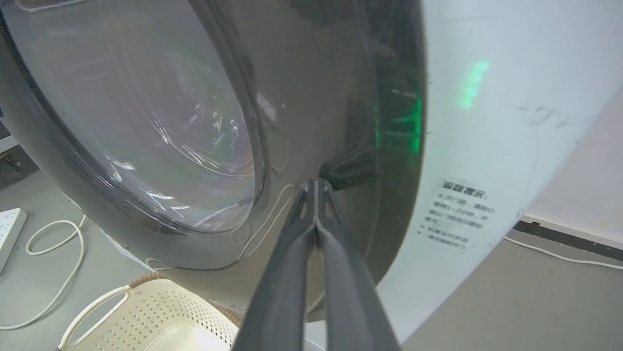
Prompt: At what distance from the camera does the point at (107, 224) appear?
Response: Approximately 306 millimeters.

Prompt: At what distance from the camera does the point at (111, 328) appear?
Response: Approximately 381 millimeters.

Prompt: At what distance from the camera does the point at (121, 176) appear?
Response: Approximately 308 millimeters.

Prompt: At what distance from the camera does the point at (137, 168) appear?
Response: Approximately 314 millimeters.

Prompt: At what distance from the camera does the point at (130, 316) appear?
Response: Approximately 409 millimeters.

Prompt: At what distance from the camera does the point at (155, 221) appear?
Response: Approximately 293 millimeters.

